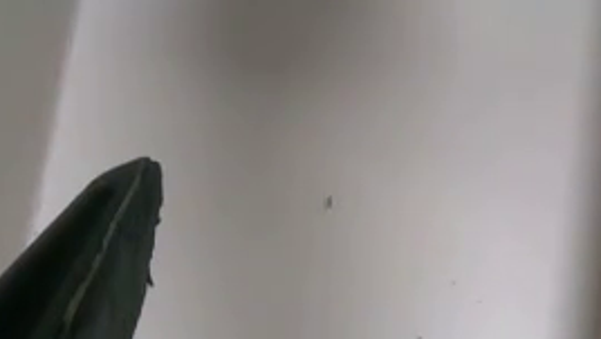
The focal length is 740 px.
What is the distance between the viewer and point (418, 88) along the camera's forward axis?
0.432m

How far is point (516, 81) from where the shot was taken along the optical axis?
1.412ft

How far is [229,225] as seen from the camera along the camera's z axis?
0.423m

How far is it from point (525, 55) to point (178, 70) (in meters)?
0.204

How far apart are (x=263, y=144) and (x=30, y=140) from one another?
0.121 meters

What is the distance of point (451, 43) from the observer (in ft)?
1.426

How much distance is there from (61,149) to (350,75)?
0.166m

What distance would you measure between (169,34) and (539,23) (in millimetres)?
218

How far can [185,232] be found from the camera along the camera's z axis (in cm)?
42.2

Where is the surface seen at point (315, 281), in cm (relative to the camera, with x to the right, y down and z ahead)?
(0.9, 6.4, 41.8)

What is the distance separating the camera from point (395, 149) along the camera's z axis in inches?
16.82

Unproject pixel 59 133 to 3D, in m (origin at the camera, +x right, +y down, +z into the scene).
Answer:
(-0.130, -0.019, 0.420)

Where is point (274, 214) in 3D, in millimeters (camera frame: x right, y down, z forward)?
(-14, 26, 423)

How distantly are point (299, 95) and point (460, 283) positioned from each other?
0.472 feet

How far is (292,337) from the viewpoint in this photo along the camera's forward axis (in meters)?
0.414

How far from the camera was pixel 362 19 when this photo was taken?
438 mm

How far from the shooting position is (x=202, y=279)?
1.374 ft
